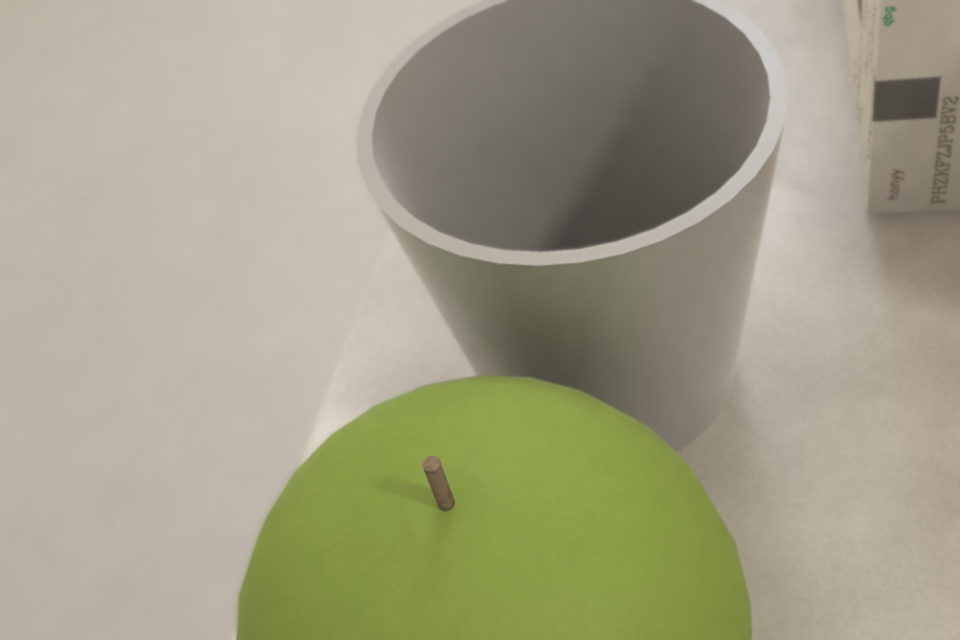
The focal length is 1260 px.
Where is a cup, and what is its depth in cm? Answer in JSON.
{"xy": [583, 171], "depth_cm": 27.8}
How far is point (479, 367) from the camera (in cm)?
25.0
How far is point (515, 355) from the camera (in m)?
0.23
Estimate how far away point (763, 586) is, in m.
0.24
